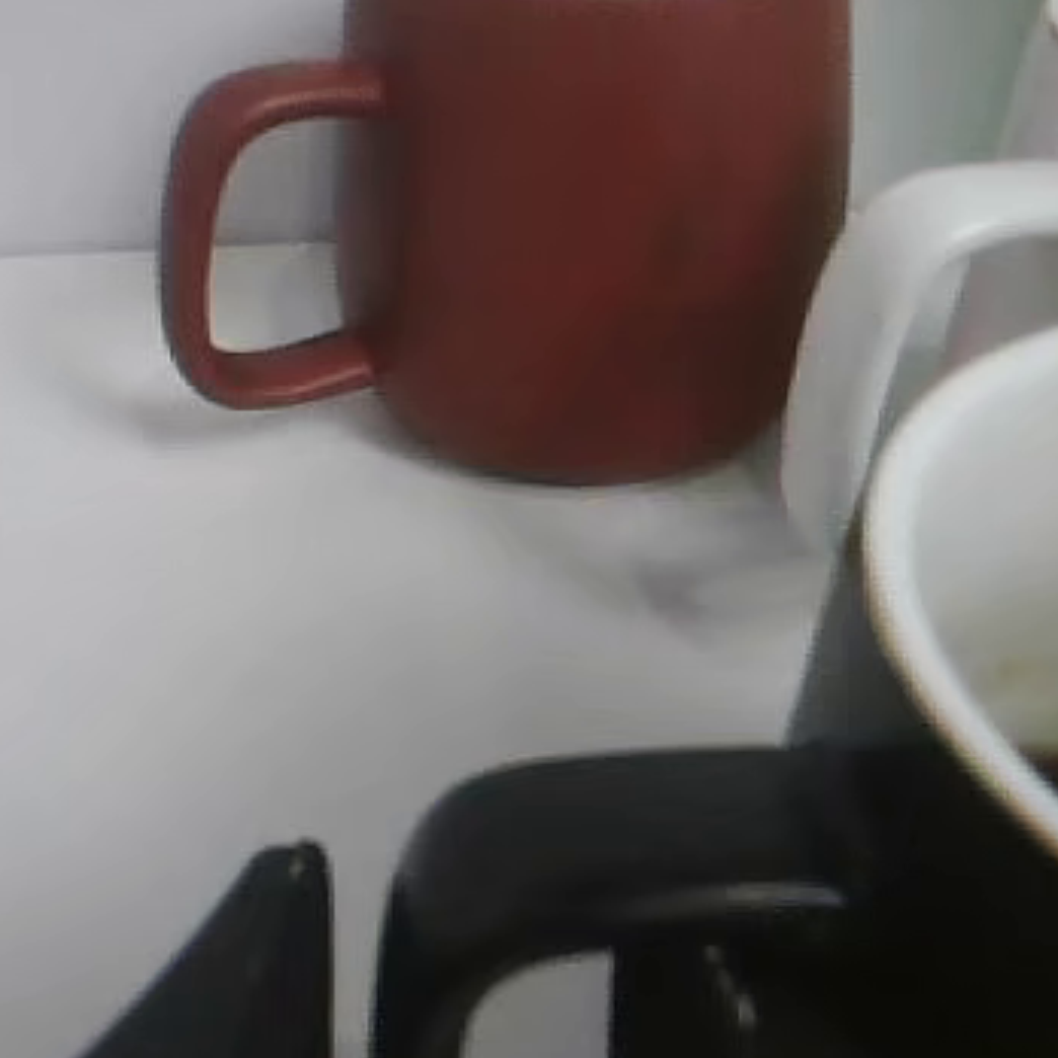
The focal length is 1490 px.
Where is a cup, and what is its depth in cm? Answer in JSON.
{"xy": [588, 86], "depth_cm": 21.4}
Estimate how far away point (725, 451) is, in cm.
25.4
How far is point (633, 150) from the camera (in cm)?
21.8
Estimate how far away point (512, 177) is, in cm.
22.3
